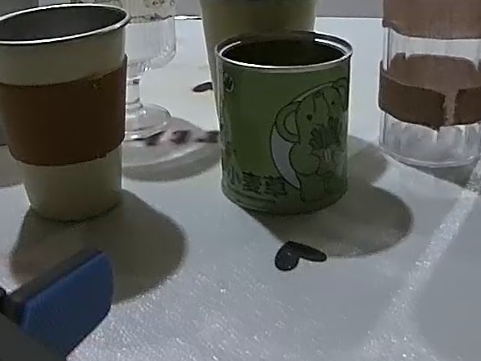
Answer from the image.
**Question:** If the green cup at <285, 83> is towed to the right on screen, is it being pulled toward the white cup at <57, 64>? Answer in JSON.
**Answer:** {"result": "no"}

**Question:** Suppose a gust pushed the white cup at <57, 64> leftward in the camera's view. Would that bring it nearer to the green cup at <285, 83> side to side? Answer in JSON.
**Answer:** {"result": "no"}

